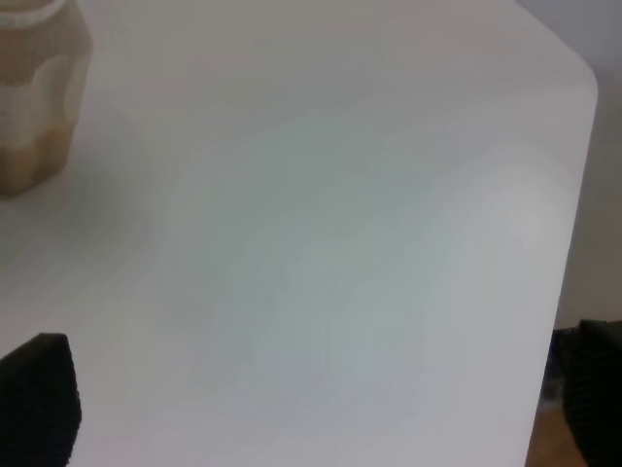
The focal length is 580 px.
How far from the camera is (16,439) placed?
9.5cm

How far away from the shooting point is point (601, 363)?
0.111m

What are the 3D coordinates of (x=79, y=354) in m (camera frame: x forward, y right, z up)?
(0.295, -0.115, -0.059)

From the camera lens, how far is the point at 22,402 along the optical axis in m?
0.097

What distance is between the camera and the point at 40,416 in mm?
102

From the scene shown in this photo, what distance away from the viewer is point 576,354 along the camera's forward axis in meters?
0.120

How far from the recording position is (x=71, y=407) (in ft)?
0.379

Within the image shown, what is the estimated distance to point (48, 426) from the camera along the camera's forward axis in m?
0.105

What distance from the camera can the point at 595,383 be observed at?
11.3 cm

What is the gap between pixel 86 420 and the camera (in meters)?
0.289
